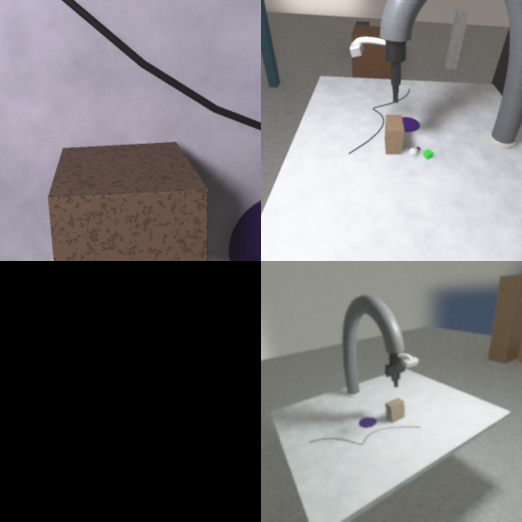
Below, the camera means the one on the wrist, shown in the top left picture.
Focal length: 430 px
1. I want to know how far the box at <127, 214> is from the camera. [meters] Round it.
0.23 m
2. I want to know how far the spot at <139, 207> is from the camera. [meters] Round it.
0.23 m
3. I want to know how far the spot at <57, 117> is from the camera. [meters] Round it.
0.31 m
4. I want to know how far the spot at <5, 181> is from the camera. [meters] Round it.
0.32 m
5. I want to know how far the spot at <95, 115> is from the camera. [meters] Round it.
0.32 m
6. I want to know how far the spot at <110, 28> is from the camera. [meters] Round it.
0.30 m
